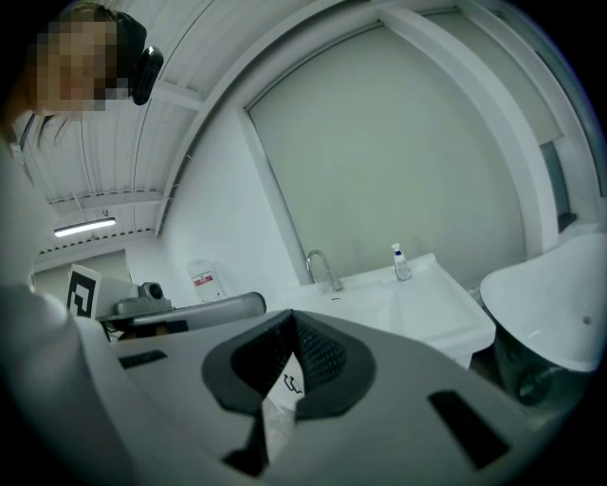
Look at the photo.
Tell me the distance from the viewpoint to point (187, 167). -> around 144.0 cm
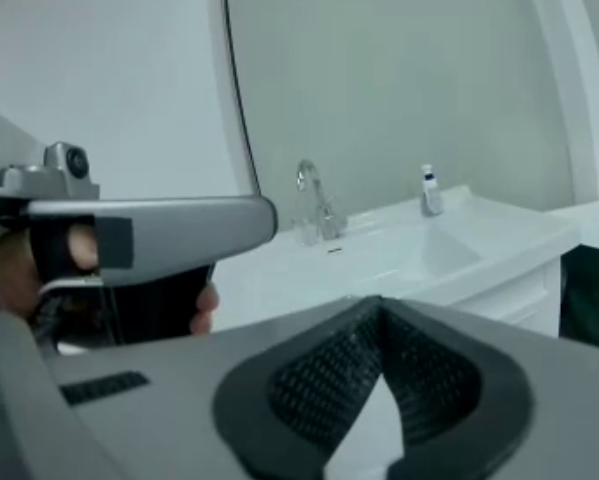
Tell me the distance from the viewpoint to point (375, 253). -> around 72.2 cm
